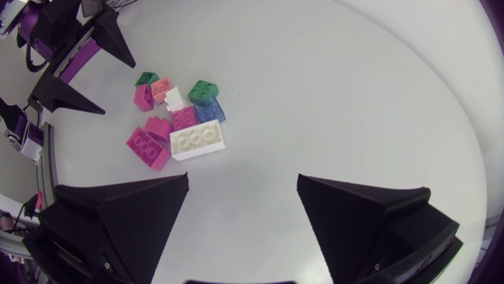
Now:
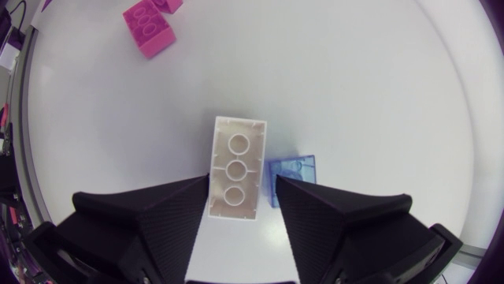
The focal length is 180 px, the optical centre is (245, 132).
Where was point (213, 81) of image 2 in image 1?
[199, 187]
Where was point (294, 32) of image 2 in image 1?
[249, 133]
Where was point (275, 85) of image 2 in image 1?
[239, 182]
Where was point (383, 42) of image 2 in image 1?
[335, 101]
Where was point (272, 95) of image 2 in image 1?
[239, 190]
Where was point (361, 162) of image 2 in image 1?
hidden
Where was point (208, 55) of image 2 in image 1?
[192, 169]
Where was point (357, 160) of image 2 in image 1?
hidden
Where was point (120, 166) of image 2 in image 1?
hidden
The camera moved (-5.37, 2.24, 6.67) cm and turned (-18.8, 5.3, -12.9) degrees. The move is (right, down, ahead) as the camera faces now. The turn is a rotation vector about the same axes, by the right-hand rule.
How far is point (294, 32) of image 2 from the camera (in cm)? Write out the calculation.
Match in image 1: (249, 133)
Lens distortion: too large to triangulate
Estimated depth ≈ 14.7 cm
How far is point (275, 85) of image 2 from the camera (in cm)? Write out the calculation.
Match in image 1: (239, 182)
Lens distortion: small
With the camera's turn undone = (239, 182) rotated by (18.8, -5.3, 12.9) degrees = (218, 118)
Parallax in x = 218 − 275 = -57 px
Pixels from centre = 218 − 245 = -27 px
Depth = (focal length × move right − pixels from centre × move ahead) / parallax = (180 × (-5.37) − (-27) × 6.67) / (-57) = (-966.6 − (-180.09)) / (-57) = -786.51 / (-57) = 13.8 cm
